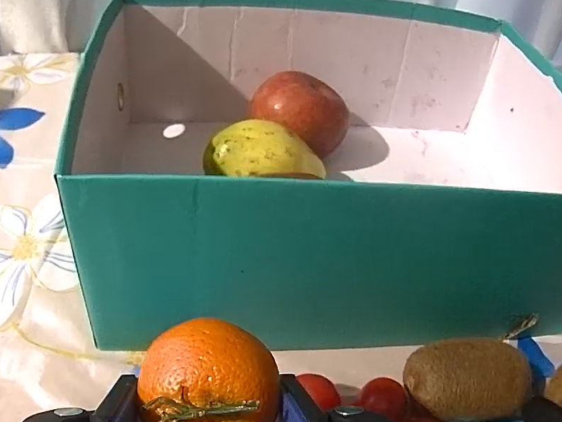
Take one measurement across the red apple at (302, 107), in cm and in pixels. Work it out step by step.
True size: about 6.3 cm
Edges: (261, 84), (345, 133)
Apparent size = sqrt((345 - 261)^2 + (133 - 84)^2) = 97 px
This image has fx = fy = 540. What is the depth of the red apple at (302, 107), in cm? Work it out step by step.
Depth = focal length * true size / apparent size = 540 * 6.3 / 97 = 35.1 cm
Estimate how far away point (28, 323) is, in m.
0.268
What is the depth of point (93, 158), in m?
0.251
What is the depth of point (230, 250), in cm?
20.5
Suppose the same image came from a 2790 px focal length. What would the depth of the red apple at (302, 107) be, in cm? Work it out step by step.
Depth = focal length * true size / apparent size = 2790 * 6.3 / 97 = 181.2 cm
